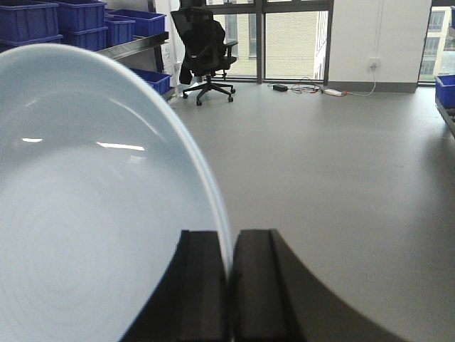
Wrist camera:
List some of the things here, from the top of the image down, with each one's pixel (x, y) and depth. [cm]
1. blue plastic bin: [74, 16], 214.0 cm
2. blue plastic bin: [20, 21], 175.3 cm
3. blue plastic bin: [146, 23], 306.5 cm
4. blue plastic bin: [120, 31], 264.0 cm
5. blue plastic bin: [93, 39], 234.8 cm

